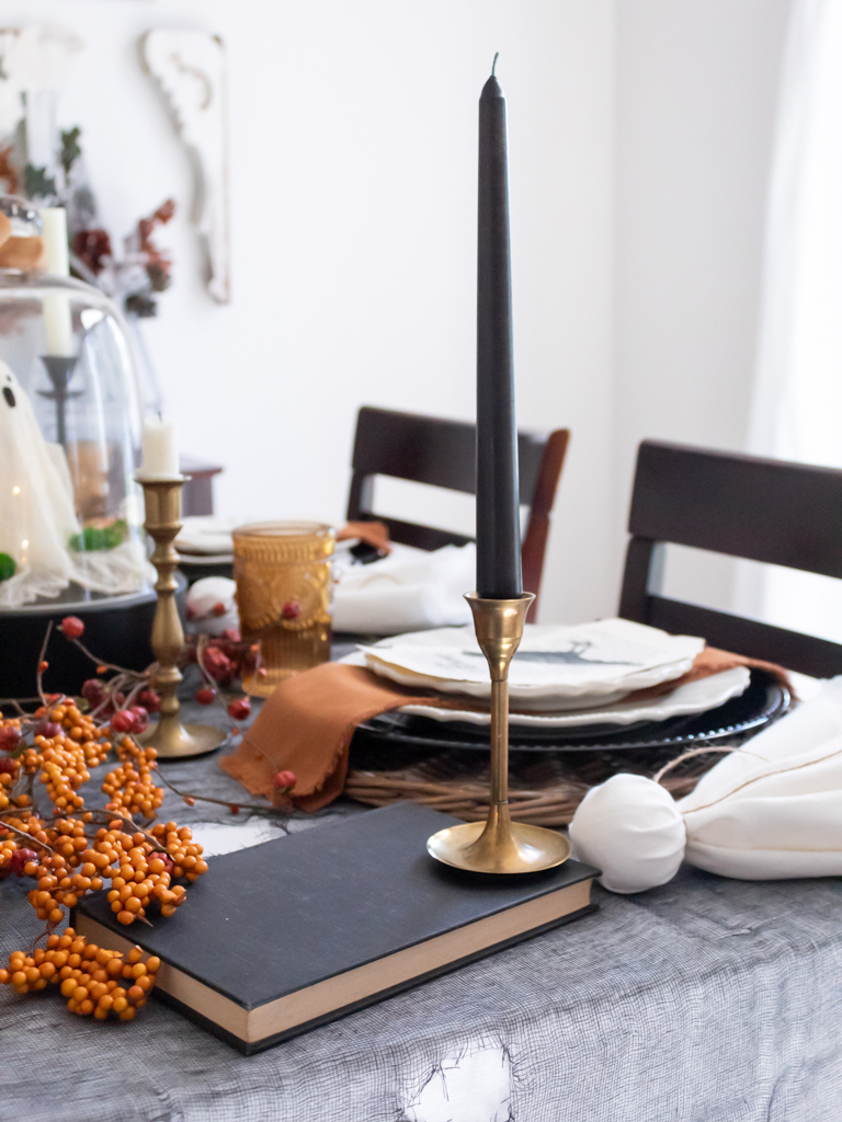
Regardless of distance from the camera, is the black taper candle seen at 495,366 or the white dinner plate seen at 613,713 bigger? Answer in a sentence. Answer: I'd go with the black taper candle.
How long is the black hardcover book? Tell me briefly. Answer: Around 248 millimetres, longest side.
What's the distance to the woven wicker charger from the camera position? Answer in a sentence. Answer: It's about 1048 millimetres away.
